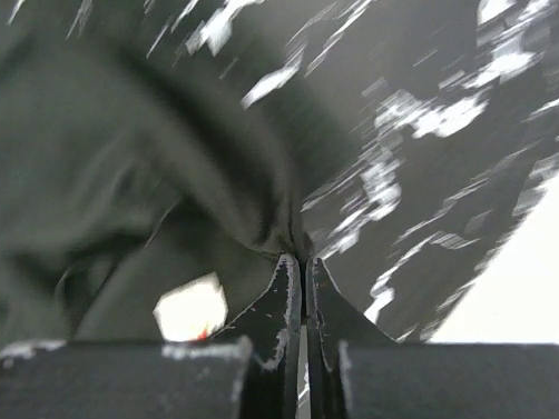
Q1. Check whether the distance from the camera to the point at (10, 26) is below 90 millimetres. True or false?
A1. false

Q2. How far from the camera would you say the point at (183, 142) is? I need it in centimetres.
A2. 21.0

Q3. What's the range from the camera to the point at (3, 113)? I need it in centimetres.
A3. 20.8

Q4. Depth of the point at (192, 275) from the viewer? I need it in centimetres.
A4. 21.2

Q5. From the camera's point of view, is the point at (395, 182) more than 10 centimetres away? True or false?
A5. true

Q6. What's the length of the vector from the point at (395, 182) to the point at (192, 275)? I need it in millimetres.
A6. 134

